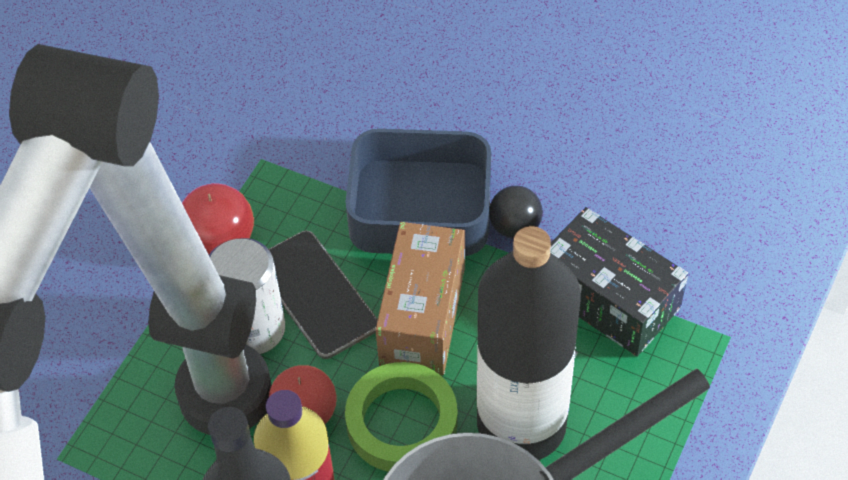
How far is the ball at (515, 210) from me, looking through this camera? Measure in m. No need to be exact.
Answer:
About 1.6 m
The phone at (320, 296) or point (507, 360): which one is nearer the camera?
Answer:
Point (507, 360)
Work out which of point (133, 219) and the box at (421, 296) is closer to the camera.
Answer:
Point (133, 219)
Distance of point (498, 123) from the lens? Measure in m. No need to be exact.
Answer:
About 1.7 m
